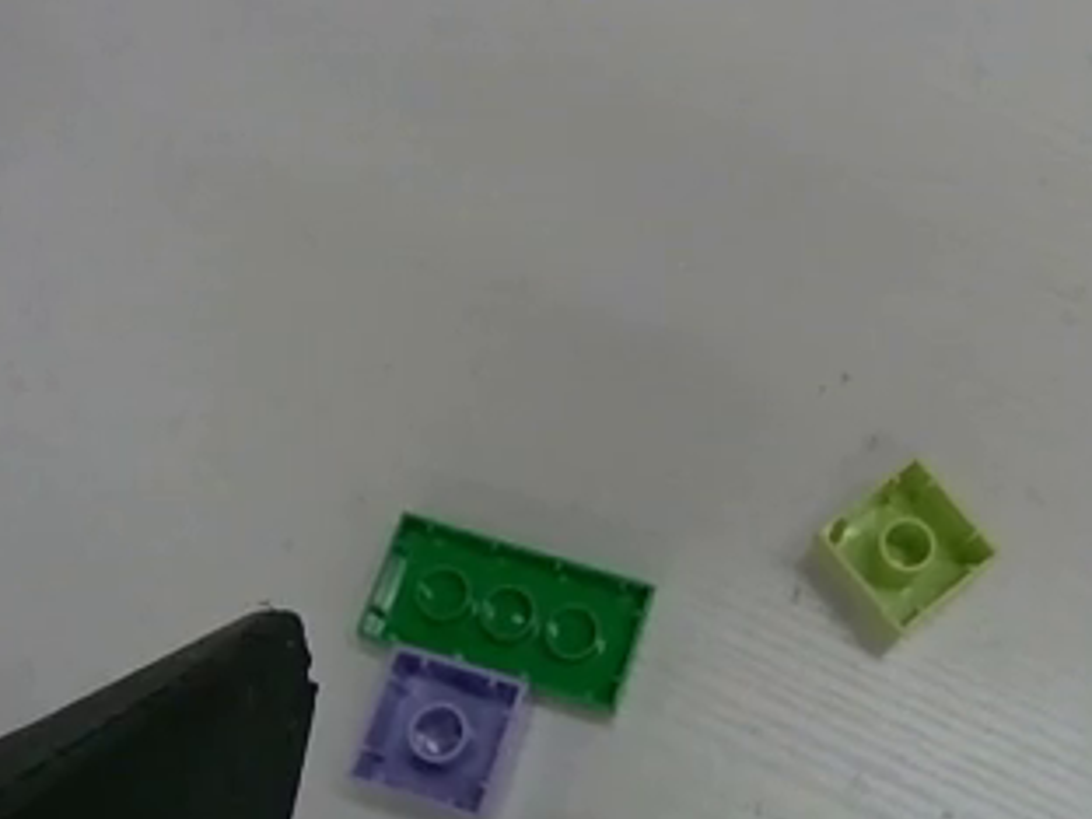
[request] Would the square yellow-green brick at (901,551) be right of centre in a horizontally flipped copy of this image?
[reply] no
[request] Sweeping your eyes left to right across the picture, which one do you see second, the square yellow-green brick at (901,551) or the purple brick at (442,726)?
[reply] the square yellow-green brick
